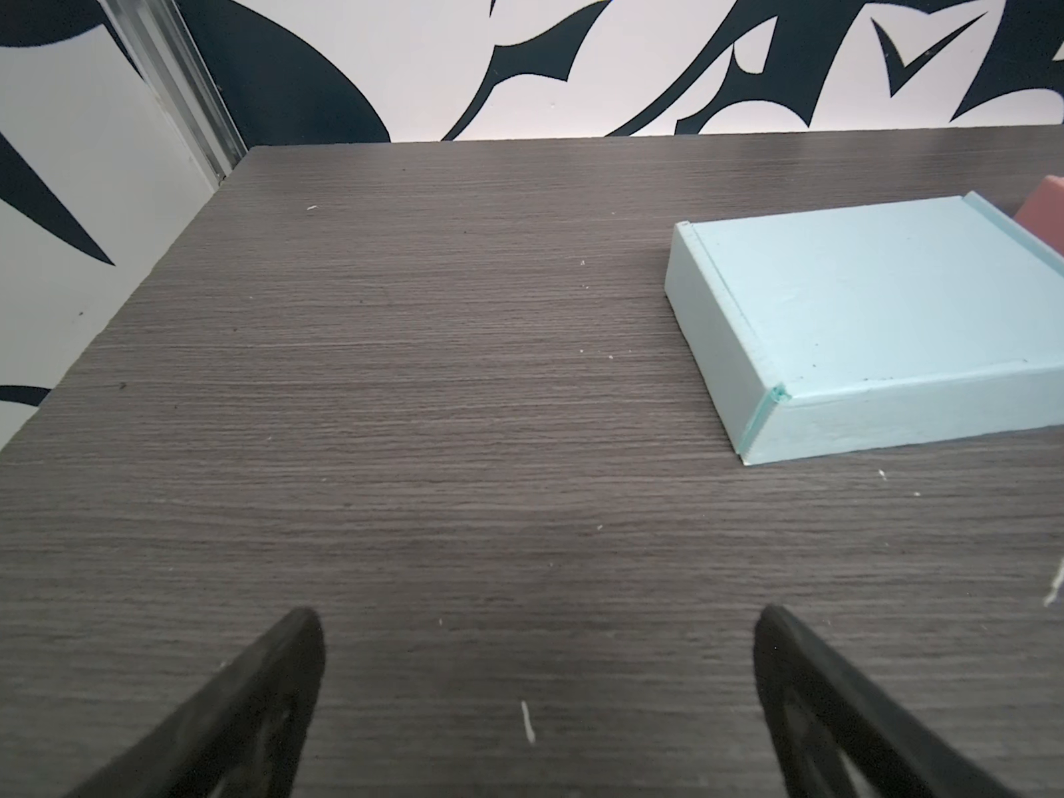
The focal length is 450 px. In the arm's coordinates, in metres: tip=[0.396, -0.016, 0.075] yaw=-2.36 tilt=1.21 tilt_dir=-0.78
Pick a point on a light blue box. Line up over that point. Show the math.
Light blue box: at (900, 322)
Going straight down, the gripper lands at: (537, 699)
Gap right in the picture ≈ 0.145 m
Gap up in the picture ≈ 0.104 m
Picture right, in the arm's axes = (cos(yaw), sin(yaw)) = (cos(-2.36), sin(-2.36)) = (-0.710, -0.704)
Picture up, in the arm's axes = (-sin(yaw), cos(yaw)) = (0.704, -0.710)
Move = gap right × picture right + gap up × picture up = 0.145 × (-0.710, -0.704) + 0.104 × (0.704, -0.710) = (-0.030, -0.176) m
Target = tip + move = (0.396, -0.016) + (-0.030, -0.176) = (0.366, -0.192) m
Length of the move = √((-0.030)² + (-0.176)²) = 0.179 m
Already lined up (within 0.02 m)? 0.179 ≥ 0.02, so no
